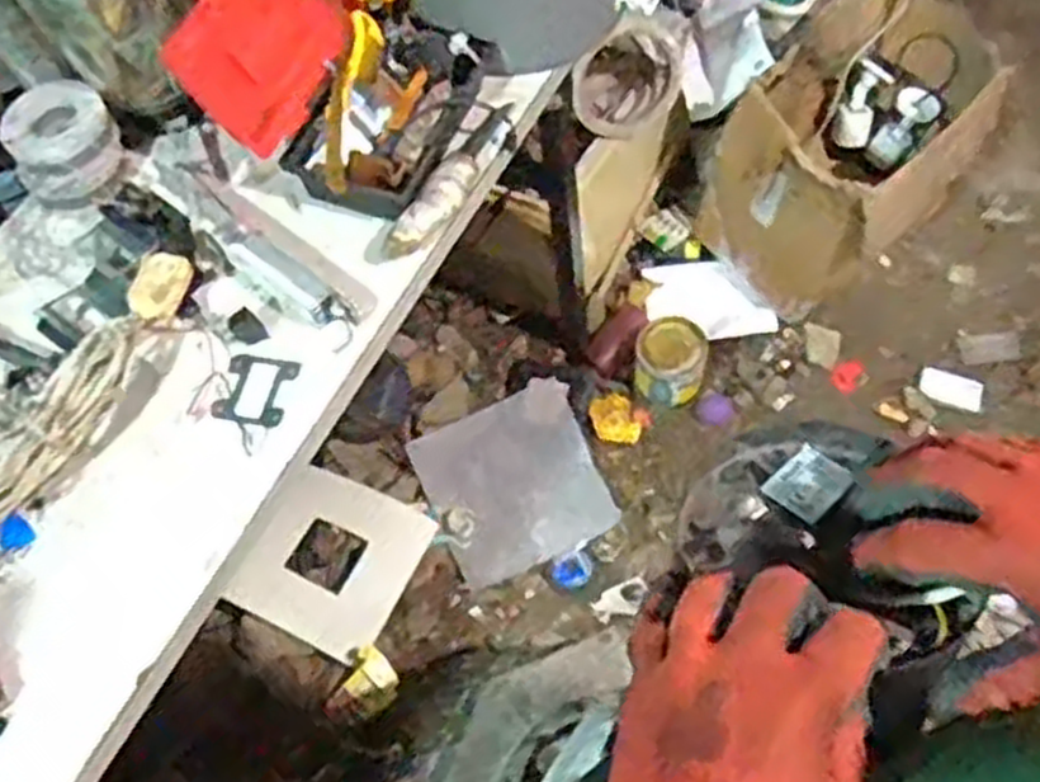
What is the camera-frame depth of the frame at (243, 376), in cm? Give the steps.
Opposite edges: (266, 357), (241, 425)
Actual size parallel to the image plane ≈ 6.0 cm
Apparent size = √((266 − 241)² + (425 − 357)²) = 72 px
Focal length ≈ 1000 px
Depth = focal length × actual size ÷ apparent size = 1000 × 6.0 ÷ 72 = 83.3 cm
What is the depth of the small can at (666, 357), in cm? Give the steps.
Opposite edges: (671, 316), (671, 408)
Actual size parallel to the image plane ≈ 13.8 cm
Apparent size = 408 − 316 = 92 px
Depth = focal length × actual size ÷ apparent size = 1000 × 13.8 ÷ 92 = 150.0 cm
